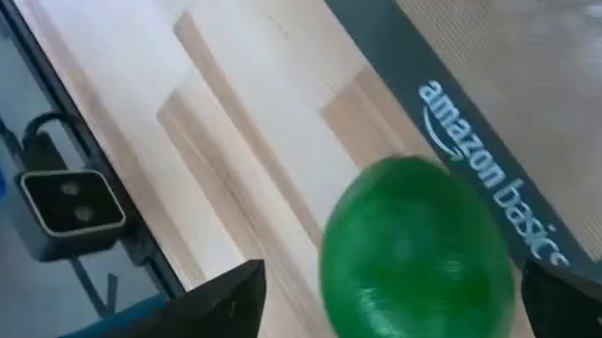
Q: What is the fingertip distance to the green fruit near 416,274?
A: 0.5 in
